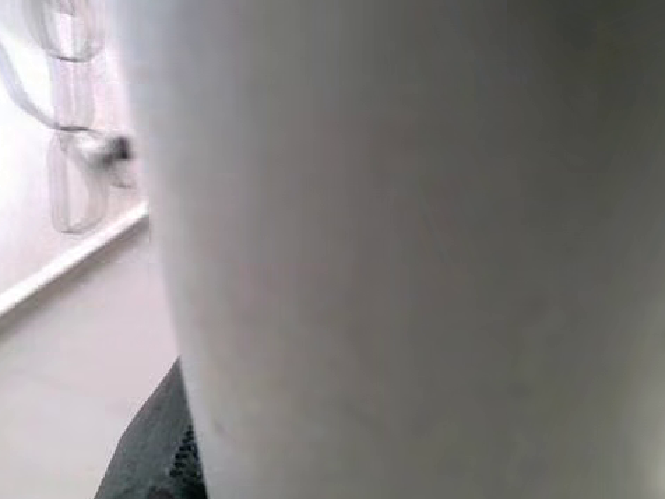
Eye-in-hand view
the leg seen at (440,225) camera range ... 8.0 centimeters.
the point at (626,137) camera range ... 8.0 centimeters.
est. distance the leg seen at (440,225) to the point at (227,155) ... 3.6 centimeters.
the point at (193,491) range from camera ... 7.7 centimeters.
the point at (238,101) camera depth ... 9.0 centimeters.
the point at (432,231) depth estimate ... 8.0 centimeters.
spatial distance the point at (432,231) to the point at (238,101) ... 3.7 centimeters.
